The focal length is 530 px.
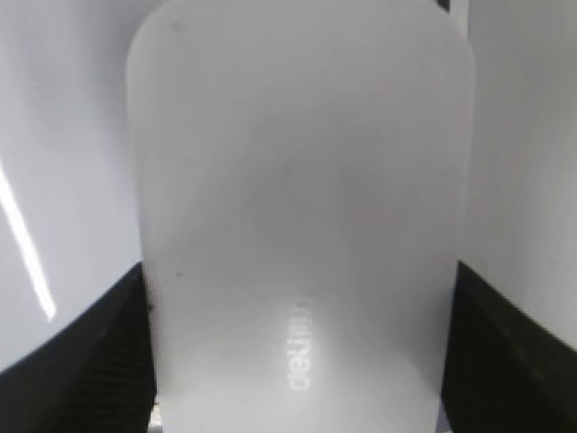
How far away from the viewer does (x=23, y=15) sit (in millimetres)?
141

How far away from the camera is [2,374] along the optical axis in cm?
8.0

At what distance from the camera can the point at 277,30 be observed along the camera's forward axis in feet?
0.300

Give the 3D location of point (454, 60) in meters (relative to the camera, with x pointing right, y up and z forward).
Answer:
(0.030, 0.028, 0.094)

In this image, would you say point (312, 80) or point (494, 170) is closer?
point (312, 80)

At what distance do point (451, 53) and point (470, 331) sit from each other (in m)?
0.049

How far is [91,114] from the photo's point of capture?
154mm

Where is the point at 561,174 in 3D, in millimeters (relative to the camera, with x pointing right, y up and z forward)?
(85, 13, 164)

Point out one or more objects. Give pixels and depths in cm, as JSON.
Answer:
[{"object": "eraser", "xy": [299, 226], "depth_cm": 10.3}]

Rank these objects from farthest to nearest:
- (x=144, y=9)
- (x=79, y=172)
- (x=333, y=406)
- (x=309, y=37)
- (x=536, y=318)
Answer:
(x=536, y=318), (x=79, y=172), (x=144, y=9), (x=333, y=406), (x=309, y=37)

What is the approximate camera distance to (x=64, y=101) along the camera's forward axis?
153mm

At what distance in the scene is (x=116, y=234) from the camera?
6.81 inches

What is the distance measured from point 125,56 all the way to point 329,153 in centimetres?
7.7

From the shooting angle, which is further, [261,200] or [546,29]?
[546,29]

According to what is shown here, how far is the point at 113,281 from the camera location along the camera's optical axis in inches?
7.18

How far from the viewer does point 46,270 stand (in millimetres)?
182

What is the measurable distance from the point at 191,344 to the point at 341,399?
35 mm

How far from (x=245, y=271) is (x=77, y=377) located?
3.6 centimetres
